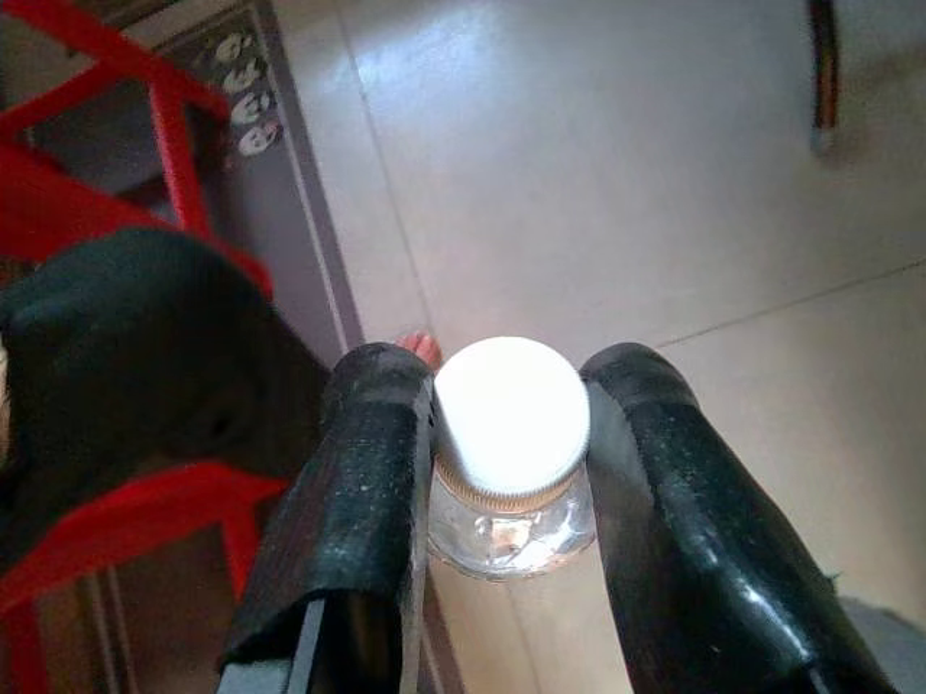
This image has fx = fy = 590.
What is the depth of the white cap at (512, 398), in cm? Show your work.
Physical span ≈ 2.7 cm
Edges: (511, 337), (514, 510)
Span in the image = √((514 - 511)² + (510 - 337)²) = 173 px
Distance from the camera = focal length × physical span / span in the image = 590 × 2.7 / 173 = 9.2 cm
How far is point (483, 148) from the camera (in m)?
0.741
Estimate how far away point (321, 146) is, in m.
0.809
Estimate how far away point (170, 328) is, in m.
0.345
